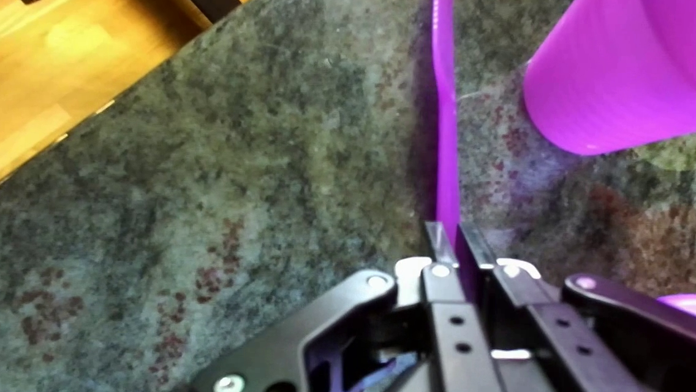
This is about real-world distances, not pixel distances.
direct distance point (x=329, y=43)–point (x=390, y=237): 89mm
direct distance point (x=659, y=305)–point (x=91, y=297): 181mm
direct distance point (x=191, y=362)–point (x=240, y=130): 91mm
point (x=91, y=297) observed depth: 167mm
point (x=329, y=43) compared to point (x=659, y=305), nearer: point (x=659, y=305)
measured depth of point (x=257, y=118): 189mm
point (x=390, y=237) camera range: 187mm
